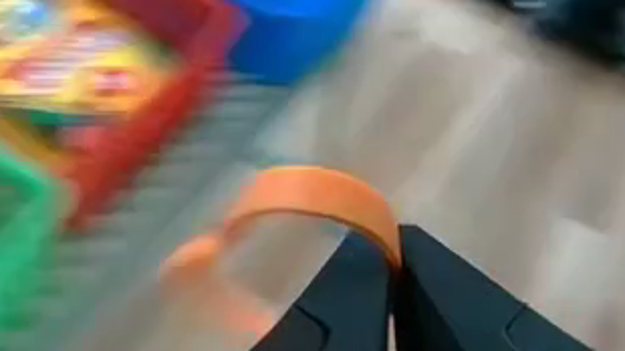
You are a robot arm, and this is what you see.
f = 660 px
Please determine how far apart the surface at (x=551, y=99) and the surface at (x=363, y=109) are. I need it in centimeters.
16.1
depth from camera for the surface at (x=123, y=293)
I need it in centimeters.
39.7
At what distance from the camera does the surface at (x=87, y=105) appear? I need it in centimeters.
26.9
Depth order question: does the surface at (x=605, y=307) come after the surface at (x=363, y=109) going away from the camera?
No
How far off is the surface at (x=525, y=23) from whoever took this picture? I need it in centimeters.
59.8
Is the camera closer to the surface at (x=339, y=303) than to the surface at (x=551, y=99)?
Yes
